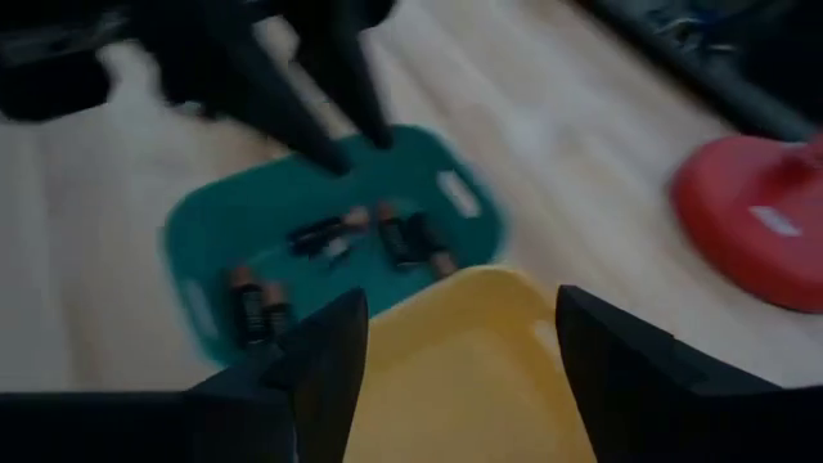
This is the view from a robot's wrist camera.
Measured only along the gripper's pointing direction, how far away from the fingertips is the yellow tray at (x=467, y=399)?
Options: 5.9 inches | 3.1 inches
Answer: 3.1 inches
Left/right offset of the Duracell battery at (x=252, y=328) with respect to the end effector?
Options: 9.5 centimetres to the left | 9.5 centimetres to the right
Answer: 9.5 centimetres to the left
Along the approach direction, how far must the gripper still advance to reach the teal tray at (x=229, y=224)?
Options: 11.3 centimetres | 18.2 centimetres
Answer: 11.3 centimetres
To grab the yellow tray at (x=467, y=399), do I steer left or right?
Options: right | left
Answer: right
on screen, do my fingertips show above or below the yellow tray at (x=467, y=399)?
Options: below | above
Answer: above
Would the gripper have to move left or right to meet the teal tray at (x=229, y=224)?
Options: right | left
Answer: left
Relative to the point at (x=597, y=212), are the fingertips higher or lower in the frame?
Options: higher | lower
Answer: lower
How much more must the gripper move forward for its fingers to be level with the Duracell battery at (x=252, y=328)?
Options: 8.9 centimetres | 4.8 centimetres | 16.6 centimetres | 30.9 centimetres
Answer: 8.9 centimetres
